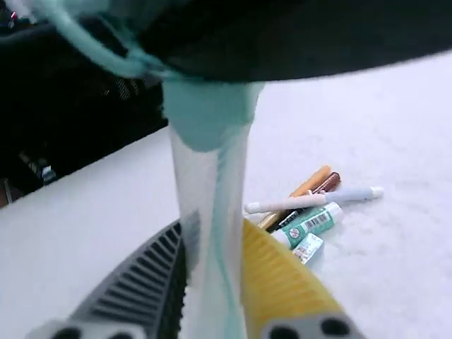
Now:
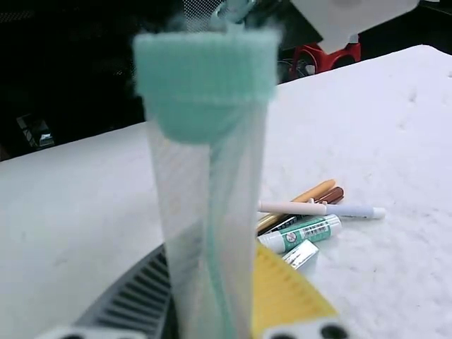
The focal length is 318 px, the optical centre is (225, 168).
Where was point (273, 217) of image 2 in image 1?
[274, 215]
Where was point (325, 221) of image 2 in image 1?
[326, 210]
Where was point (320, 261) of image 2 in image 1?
[327, 251]
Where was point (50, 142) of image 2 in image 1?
[53, 175]
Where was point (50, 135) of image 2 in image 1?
[51, 169]
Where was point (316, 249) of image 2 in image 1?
[321, 241]
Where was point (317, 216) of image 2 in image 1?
[317, 207]
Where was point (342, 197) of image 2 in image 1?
[339, 182]
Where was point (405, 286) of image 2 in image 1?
[413, 262]
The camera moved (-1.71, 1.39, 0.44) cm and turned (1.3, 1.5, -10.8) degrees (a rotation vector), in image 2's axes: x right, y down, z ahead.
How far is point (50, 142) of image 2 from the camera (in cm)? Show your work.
In image 1: (53, 175)
Lens distortion: small
Without the rotation = (53, 175) rotated by (-1.3, -1.5, 10.8) degrees = (43, 149)
Disparity in x = 43 - 50 = -7 px, too small to triangulate
Estimated depth ≈ 63.5 cm
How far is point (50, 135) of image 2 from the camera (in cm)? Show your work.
In image 1: (51, 169)
Lens distortion: small
Without the rotation = (51, 169) rotated by (-1.3, -1.5, 10.8) degrees = (42, 142)
Disparity in x = 42 - 50 = -8 px, too small to triangulate
Estimated depth ≈ 62.9 cm
